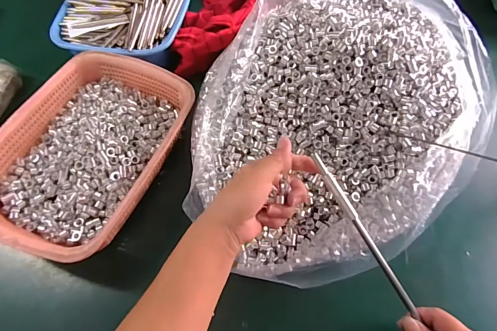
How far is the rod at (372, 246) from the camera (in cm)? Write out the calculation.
Opposite edges: (312, 155), (419, 318)
True span ≈ 21.4 cm
Span in the image = sqrt((419 - 312)^2 + (318 - 155)^2) = 195 px
Focal length ≈ 340 px
Distance from the camera = focal length * true span / span in the image = 340 * 21.4 / 195 = 37.3 cm
